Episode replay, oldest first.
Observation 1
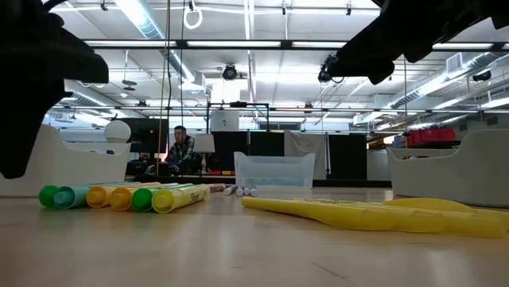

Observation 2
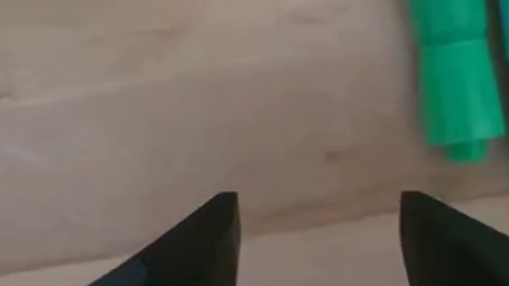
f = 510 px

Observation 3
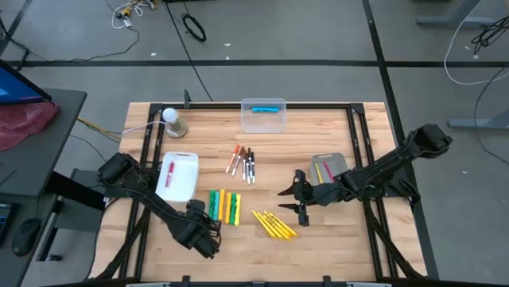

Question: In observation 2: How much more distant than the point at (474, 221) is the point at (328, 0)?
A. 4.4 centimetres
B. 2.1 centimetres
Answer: A. 4.4 centimetres

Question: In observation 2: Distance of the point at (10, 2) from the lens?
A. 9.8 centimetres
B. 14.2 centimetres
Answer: B. 14.2 centimetres

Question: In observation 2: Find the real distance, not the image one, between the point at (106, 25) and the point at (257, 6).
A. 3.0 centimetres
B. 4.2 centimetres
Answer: B. 4.2 centimetres

